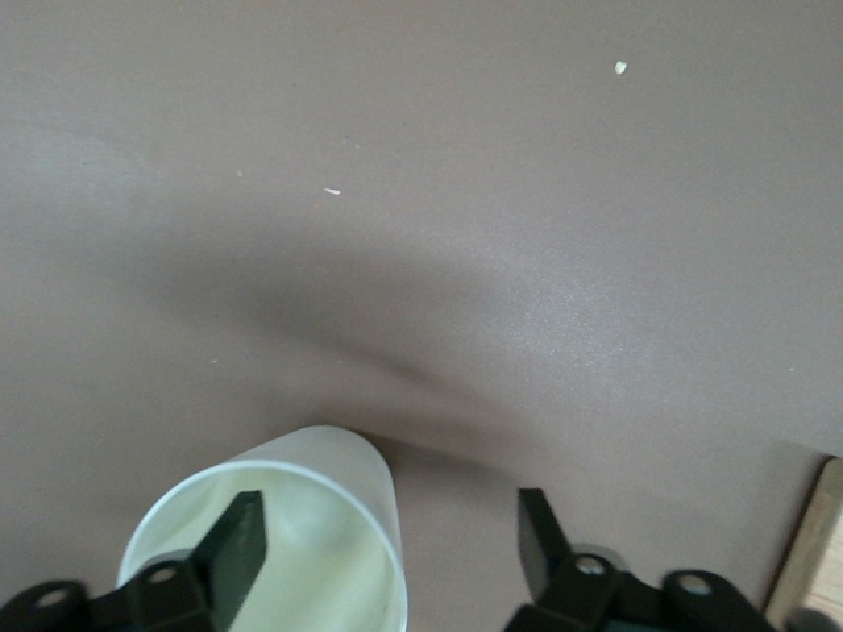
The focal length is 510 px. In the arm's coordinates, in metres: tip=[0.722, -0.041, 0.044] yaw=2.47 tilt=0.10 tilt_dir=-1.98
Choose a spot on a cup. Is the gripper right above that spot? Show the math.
Cup: at (332, 573)
Where the gripper would land: (391, 503)
Gap right in the image ~ -0.027 m
Gap up in the image ~ -0.041 m
Image right, in the arm's axes = (cos(yaw), sin(yaw)) = (cos(2.47), sin(2.47)) = (-0.783, 0.622)
Image up, in the arm's axes = (-sin(yaw), cos(yaw)) = (-0.622, -0.783)
Move = gap right * image right + gap up * image up = -0.027 * (-0.783, 0.622) + (-0.041) * (-0.622, -0.783) = (0.047, 0.015) m
Goal = tip + move = (0.722, -0.041) + (0.047, 0.015) = (0.769, -0.026) m
Distance to move = sqrt(0.047**2 + 0.015**2) = 0.049 m
Lined up (within 0.02 m)? 0.049 >= 0.02, so no
